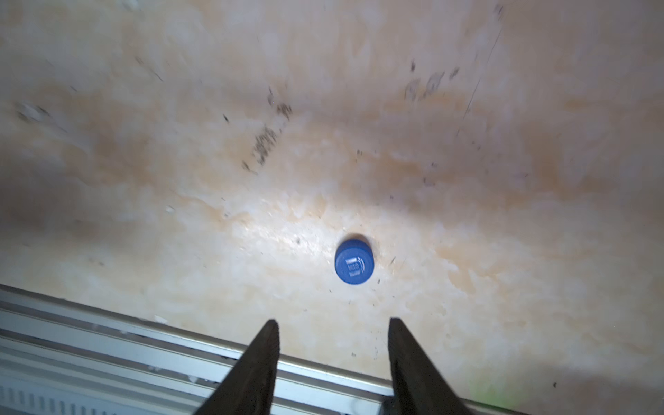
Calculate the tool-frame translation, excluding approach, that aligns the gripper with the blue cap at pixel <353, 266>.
Right: 1.4 cm; down: 3.3 cm.

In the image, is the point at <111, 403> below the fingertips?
Yes.

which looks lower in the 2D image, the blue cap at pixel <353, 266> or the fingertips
The fingertips.

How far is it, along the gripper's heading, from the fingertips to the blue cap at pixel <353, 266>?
7.9 cm.

